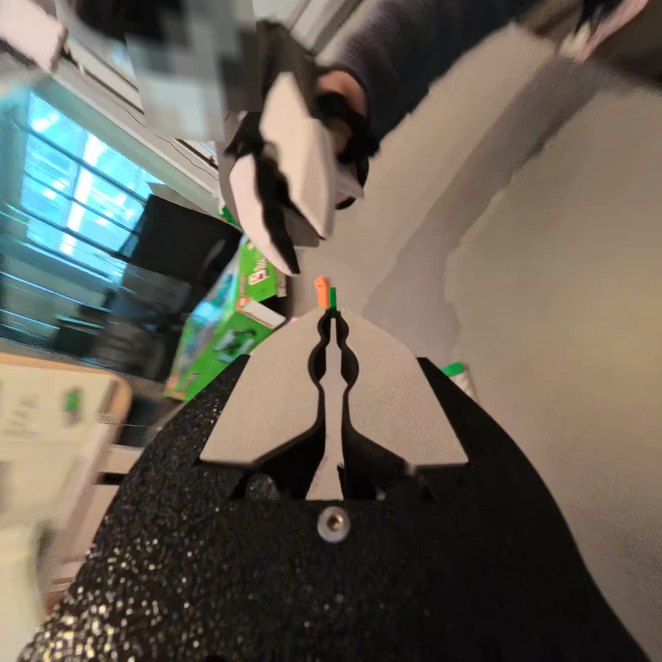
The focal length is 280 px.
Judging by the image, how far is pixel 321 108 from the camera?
0.146 m

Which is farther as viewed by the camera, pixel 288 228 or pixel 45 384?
pixel 45 384

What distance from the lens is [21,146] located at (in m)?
3.499

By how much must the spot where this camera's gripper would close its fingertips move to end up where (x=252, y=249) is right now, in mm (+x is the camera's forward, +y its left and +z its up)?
(410, 156, 153)

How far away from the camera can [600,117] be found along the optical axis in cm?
21.8

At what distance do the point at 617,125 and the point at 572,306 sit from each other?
151 millimetres

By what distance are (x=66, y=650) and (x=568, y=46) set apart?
1.851 m

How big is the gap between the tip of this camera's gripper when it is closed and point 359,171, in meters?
0.102

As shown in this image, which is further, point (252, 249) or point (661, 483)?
point (252, 249)

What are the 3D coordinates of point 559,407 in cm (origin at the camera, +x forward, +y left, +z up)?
(16.4, -13.4, -4.5)

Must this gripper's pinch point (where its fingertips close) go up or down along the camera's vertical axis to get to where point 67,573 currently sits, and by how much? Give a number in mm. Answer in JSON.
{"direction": "down", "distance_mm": 286}

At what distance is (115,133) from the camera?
11.196 ft

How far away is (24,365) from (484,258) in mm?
565

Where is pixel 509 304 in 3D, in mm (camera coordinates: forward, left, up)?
(209, -134, 20)

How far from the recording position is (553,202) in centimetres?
21.7

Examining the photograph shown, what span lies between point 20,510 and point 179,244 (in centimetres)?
127.4

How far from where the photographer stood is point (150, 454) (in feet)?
0.212

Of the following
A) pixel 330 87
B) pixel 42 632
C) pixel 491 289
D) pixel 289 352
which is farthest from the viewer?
pixel 491 289

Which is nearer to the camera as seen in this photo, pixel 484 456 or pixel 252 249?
pixel 484 456

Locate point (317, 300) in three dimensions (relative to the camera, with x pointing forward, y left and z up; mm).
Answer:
(422, 21, 46)

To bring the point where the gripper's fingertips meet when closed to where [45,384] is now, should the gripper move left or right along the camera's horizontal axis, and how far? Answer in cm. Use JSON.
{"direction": "left", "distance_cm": 37.6}

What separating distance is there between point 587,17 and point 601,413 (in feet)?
5.774

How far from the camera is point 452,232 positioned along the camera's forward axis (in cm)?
28.0

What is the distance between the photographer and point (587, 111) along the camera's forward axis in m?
0.228

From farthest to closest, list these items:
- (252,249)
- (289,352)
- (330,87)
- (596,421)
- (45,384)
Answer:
(252,249)
(45,384)
(330,87)
(596,421)
(289,352)

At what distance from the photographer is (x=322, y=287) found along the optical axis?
1.350ft

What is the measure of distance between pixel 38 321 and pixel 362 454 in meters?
6.105
